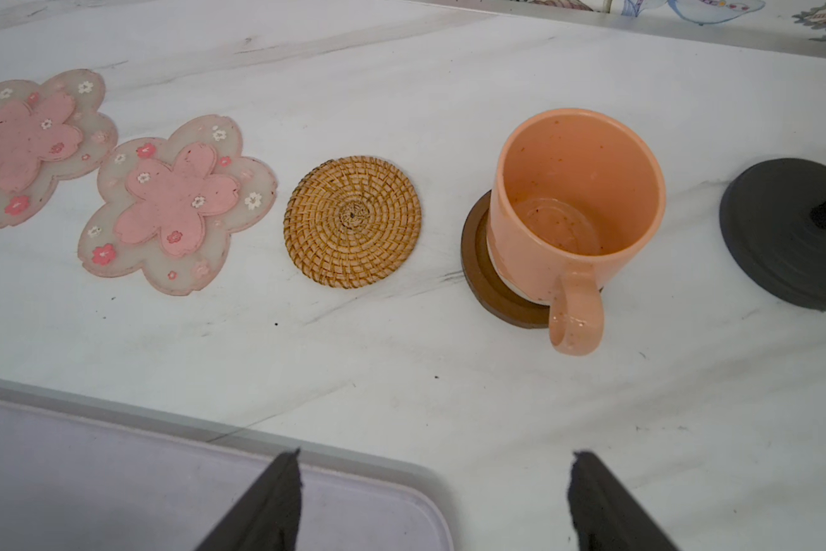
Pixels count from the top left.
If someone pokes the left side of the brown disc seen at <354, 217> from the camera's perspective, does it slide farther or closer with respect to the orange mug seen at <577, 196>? Closer
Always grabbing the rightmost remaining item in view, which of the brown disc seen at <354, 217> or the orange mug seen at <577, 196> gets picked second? The brown disc
